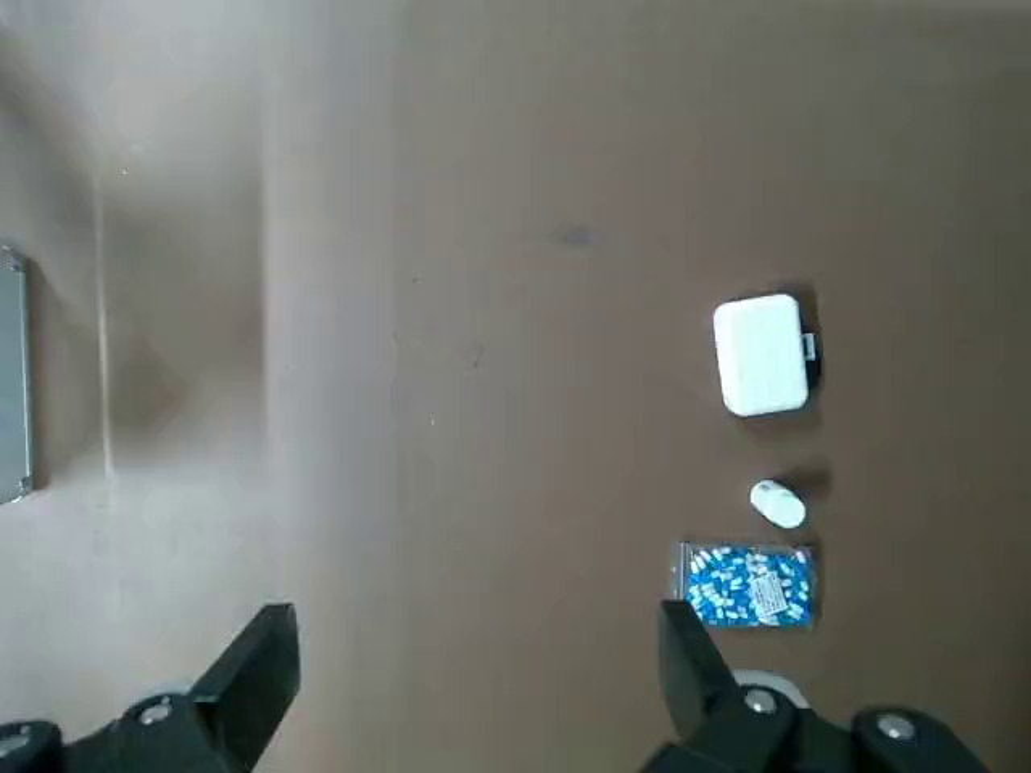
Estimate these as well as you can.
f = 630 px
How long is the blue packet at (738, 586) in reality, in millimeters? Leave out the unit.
144
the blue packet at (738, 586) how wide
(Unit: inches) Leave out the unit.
3.2
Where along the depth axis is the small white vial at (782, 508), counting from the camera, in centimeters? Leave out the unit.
58.1
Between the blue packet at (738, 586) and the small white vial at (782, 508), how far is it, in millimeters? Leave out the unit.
102
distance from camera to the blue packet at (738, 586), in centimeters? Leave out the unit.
62.7
